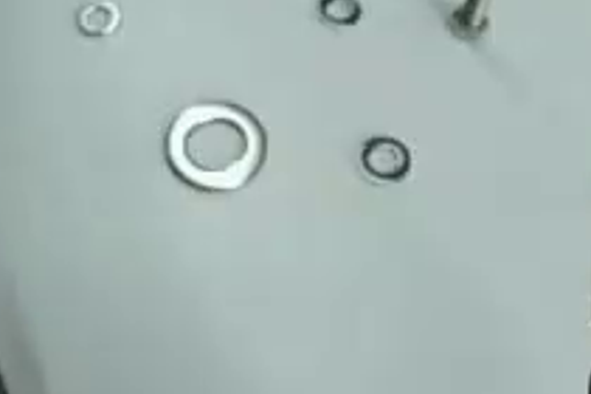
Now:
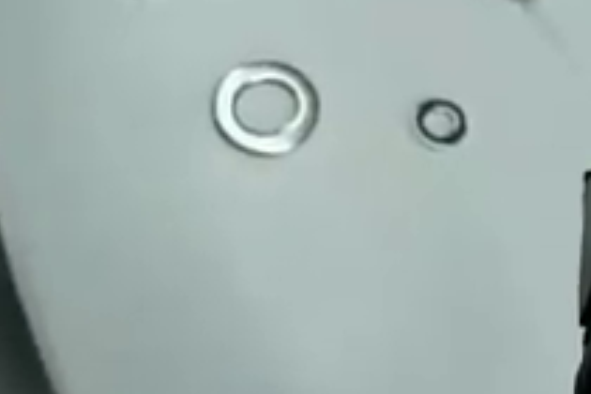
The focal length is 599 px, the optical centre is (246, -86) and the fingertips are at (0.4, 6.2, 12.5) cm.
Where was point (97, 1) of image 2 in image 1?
[58, 43]
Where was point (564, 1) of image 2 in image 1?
[514, 35]
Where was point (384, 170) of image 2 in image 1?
[330, 204]
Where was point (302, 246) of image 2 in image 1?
[249, 277]
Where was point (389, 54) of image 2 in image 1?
[337, 94]
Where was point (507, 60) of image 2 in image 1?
[455, 97]
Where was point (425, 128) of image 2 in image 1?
[370, 164]
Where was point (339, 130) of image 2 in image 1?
[286, 167]
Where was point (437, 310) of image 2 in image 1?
[381, 339]
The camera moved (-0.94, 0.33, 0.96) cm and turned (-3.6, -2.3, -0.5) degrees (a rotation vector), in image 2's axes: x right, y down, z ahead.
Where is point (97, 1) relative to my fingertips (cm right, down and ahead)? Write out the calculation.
In image 1: (58, 43)
Lens distortion: too large to triangulate
Depth by eye: about 23.5 cm
Right of the camera: about -6.1 cm
Down from the camera: about 3.5 cm
Offset = (right, down, depth) - fingertips = (-6.1, 3.5, 23.5) - (0.4, 6.2, 12.5) = (-6.5, -2.7, 11.0) cm
Between the fingers? no
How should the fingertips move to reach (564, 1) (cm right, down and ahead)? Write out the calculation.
In image 1: (514, 35)
Lens distortion: too large to triangulate
Depth by eye: about 22.0 cm
Right of the camera: about 13.0 cm
Down from the camera: about 3.6 cm
Offset = (right, down, depth) - fingertips = (13.0, 3.6, 22.0) - (0.4, 6.2, 12.5) = (12.6, -2.6, 9.5) cm
Between the fingers? no
